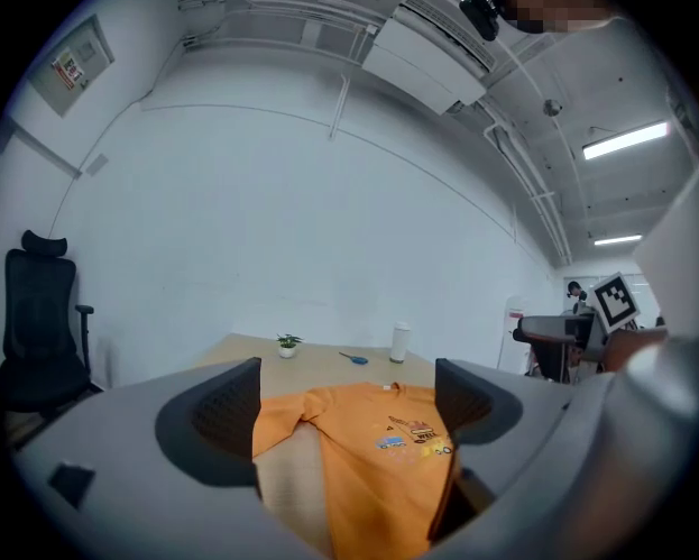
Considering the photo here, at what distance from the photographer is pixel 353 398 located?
39.1 centimetres

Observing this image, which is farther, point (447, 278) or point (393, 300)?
point (447, 278)

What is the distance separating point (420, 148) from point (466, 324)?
159.4 centimetres

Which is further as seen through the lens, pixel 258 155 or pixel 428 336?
pixel 428 336

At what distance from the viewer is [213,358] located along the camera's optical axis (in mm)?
432

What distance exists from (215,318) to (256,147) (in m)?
0.966

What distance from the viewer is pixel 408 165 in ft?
3.730

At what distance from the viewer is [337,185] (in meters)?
0.927

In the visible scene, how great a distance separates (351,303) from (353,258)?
25.1cm

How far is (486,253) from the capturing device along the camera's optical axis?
1446mm

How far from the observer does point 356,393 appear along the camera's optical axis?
41.5 cm

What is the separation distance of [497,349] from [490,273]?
0.901m

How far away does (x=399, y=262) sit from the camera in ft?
3.437

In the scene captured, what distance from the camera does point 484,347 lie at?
1379 mm

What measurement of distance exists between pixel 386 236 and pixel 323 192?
0.458 metres

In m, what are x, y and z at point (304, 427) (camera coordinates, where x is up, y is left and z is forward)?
(-0.295, 0.090, 0.271)

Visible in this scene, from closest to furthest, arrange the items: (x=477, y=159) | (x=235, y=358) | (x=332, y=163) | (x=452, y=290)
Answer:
(x=235, y=358), (x=332, y=163), (x=452, y=290), (x=477, y=159)

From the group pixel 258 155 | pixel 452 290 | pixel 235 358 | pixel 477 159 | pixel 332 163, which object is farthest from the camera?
pixel 477 159

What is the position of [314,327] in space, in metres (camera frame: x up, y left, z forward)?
(-0.245, 0.180, 0.851)

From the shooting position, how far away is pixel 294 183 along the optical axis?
2.765 ft

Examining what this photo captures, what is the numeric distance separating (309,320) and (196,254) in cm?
66.3

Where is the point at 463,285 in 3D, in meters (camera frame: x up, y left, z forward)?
(-0.048, -0.966, 1.273)
